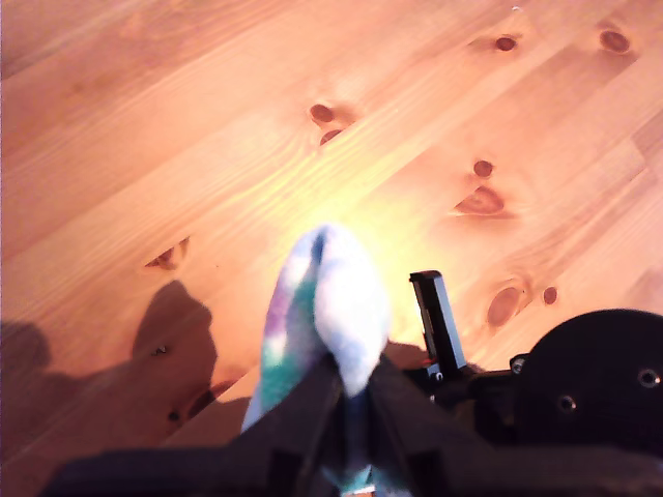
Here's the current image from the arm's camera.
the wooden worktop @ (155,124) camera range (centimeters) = 30
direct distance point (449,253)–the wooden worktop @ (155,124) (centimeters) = 22
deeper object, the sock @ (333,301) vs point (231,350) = point (231,350)
